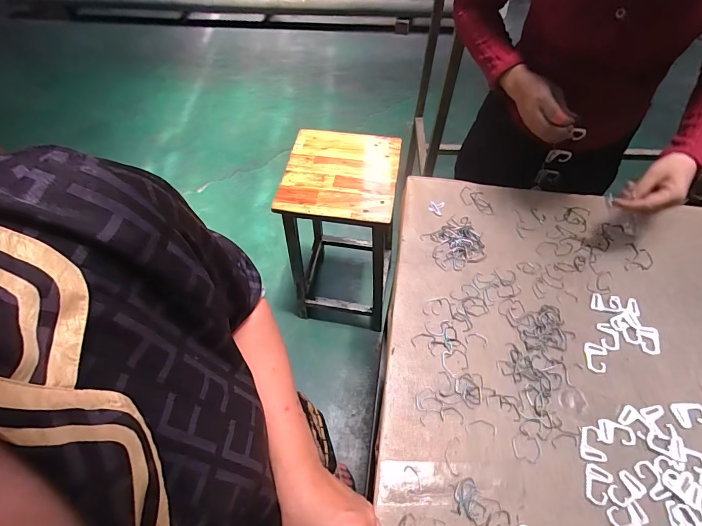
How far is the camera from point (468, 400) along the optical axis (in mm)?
515

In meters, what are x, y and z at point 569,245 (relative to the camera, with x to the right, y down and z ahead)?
(0.381, -0.031, 0.661)

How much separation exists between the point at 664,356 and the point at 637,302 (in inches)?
3.40

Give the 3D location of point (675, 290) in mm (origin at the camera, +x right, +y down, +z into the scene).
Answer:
(527, 44, 614)

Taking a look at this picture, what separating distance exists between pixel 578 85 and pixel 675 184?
209mm

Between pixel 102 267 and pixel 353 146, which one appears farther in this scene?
pixel 353 146

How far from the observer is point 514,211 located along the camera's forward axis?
0.70m

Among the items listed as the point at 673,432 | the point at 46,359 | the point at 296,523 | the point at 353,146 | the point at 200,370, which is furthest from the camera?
the point at 353,146

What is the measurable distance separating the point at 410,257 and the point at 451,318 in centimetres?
12.4

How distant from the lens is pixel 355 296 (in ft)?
5.05

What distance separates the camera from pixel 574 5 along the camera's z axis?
0.58 metres

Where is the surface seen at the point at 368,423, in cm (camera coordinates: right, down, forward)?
(5.9, 52.3, 123.7)

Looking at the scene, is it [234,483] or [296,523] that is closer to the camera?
[234,483]

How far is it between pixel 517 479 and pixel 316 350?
97.7 centimetres

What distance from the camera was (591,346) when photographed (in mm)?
557

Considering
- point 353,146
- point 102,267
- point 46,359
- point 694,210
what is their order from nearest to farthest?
1. point 46,359
2. point 102,267
3. point 694,210
4. point 353,146

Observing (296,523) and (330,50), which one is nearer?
(296,523)

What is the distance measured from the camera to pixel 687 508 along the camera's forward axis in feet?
1.48

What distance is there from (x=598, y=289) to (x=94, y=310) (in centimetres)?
67.7

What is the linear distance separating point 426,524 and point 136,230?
1.458 feet

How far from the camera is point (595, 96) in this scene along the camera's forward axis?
61.5cm

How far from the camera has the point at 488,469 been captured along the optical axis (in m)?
0.47

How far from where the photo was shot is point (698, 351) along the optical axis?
55.6cm
